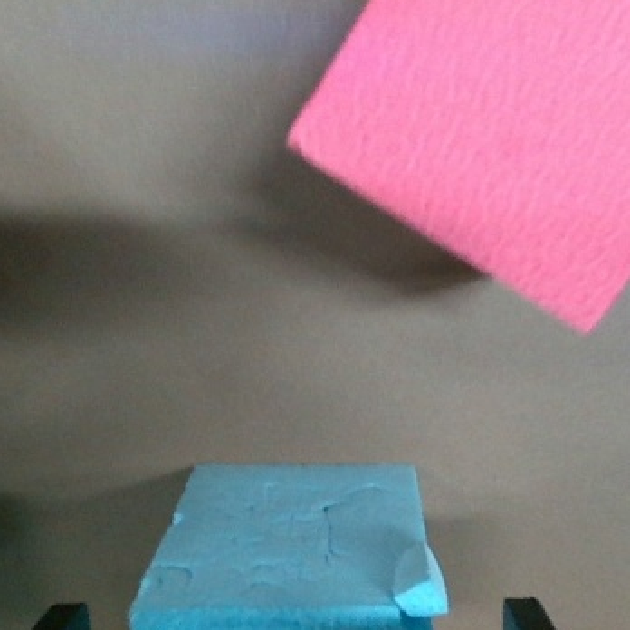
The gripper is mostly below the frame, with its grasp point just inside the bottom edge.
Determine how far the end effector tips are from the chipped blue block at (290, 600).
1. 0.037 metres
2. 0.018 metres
1
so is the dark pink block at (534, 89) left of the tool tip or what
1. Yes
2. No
2
